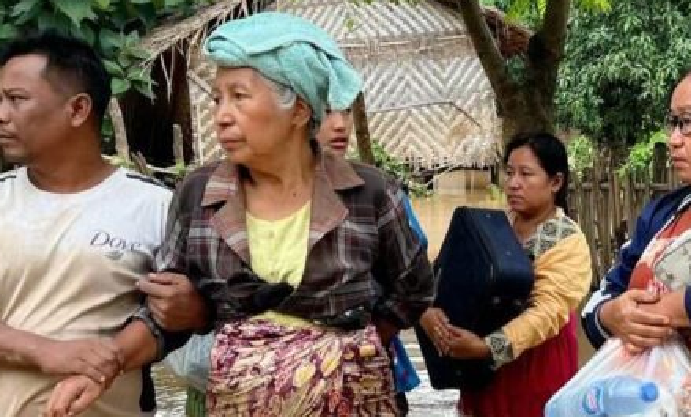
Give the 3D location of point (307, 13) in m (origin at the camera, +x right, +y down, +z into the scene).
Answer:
(-0.65, -3.39, 20.59)

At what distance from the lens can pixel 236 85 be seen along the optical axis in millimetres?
3218

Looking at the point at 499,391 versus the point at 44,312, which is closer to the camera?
the point at 44,312

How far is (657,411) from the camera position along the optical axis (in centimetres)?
290

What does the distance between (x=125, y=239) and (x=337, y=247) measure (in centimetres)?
62

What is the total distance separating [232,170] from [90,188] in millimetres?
431

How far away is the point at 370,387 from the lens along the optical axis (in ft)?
10.7

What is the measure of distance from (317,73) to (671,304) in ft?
3.74

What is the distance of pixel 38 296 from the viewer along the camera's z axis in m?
3.30

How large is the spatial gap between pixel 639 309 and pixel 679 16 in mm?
18422

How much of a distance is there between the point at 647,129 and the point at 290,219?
19516 mm

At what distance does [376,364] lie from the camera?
329 centimetres

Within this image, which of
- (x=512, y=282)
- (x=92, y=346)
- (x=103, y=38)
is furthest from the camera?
(x=103, y=38)

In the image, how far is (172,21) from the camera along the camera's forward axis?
1773 cm

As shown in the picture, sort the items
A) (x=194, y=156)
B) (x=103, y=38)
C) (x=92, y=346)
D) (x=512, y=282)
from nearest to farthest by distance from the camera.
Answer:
1. (x=92, y=346)
2. (x=512, y=282)
3. (x=103, y=38)
4. (x=194, y=156)

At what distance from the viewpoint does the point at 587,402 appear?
3023 mm

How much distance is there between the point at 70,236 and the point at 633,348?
1576mm

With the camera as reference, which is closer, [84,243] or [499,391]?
[84,243]

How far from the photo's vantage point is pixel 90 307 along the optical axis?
332 cm

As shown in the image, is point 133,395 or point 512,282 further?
point 512,282

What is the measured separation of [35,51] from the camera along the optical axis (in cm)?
341

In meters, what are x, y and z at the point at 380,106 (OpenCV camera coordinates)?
(0.62, -1.82, 20.98)

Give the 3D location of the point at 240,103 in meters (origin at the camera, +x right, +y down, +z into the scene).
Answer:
(-0.28, -0.28, 3.21)
